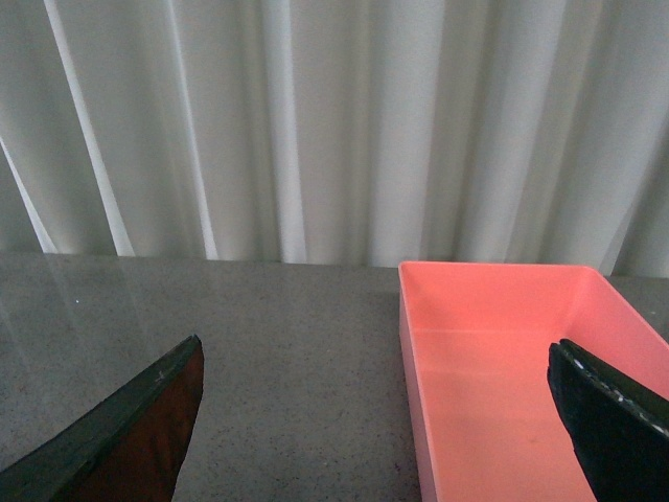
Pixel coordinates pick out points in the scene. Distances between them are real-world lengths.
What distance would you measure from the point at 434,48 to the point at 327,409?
0.477 m

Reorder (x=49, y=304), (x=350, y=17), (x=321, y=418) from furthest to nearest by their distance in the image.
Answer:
(x=49, y=304) → (x=350, y=17) → (x=321, y=418)

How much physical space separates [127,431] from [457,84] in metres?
0.641

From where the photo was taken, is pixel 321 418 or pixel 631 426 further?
pixel 321 418

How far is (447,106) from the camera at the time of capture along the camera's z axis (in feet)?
2.028

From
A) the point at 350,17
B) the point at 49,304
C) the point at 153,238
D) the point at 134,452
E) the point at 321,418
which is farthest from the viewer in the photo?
the point at 153,238

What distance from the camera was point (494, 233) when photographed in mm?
696

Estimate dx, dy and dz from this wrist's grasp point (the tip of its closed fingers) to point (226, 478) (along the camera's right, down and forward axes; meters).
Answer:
(-0.111, 0.188, 0.291)

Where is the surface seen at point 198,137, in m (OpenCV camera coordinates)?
(-0.208, -0.180, 0.631)

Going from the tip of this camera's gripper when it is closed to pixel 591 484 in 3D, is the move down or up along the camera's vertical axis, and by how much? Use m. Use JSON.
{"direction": "down", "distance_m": 0.025}

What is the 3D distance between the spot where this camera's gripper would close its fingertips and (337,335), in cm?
48.4

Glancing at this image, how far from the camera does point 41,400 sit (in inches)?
18.77

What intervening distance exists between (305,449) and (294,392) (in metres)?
0.077

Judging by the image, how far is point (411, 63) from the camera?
56.9 cm

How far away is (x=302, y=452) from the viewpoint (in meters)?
0.415

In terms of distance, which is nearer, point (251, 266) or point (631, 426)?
point (631, 426)

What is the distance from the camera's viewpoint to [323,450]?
418 millimetres

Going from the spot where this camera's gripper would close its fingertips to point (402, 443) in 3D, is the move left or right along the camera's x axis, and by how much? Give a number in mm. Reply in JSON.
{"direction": "right", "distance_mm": 62}

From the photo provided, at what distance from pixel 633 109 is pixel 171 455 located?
2.282 ft

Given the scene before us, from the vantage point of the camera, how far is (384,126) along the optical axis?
24.71 inches

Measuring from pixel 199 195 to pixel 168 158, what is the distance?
0.280 ft

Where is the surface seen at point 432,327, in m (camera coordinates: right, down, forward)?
(0.136, 0.100, 0.582)

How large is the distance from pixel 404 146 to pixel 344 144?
9.3 centimetres

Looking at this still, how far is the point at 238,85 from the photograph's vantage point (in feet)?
2.059

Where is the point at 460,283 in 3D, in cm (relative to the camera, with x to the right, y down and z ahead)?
(16.6, 3.7, 55.1)

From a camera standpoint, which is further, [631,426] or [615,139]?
[615,139]

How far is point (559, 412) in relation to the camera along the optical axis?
9.5cm
